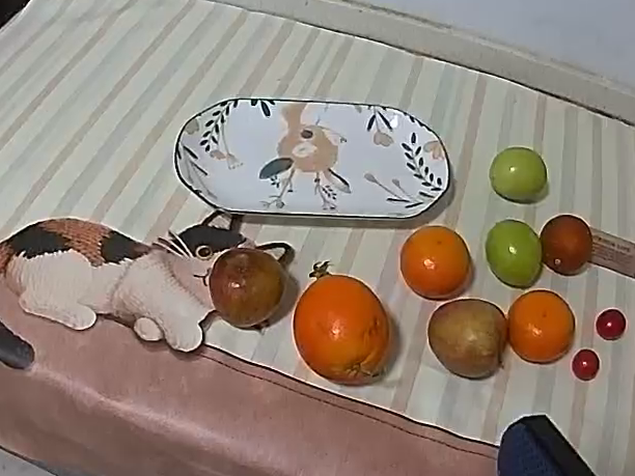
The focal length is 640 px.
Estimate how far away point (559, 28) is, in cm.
67.4
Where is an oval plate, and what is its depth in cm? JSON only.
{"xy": [291, 160], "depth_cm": 65.1}
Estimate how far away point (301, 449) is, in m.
0.475
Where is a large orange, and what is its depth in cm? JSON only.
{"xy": [342, 328], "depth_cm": 47.0}
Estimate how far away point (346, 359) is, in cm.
46.7
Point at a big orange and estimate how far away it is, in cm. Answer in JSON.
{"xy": [435, 262], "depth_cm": 53.5}
